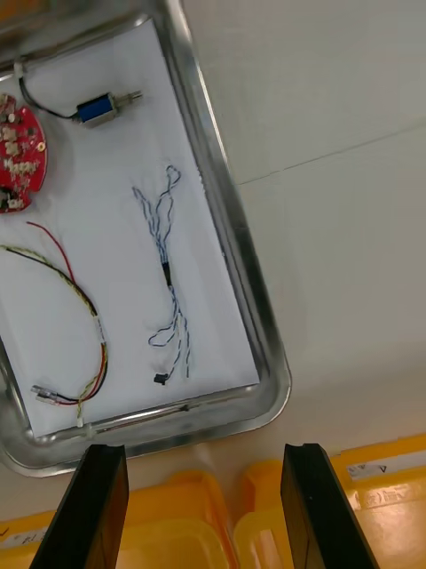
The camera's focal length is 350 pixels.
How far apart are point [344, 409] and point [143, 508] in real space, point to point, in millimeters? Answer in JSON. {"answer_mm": 185}
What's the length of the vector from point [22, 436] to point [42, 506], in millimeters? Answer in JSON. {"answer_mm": 81}
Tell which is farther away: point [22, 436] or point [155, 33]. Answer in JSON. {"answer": "point [22, 436]"}
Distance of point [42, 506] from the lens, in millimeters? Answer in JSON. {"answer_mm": 332}
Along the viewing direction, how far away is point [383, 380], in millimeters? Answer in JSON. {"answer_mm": 288}
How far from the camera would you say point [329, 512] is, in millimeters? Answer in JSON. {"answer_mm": 80}
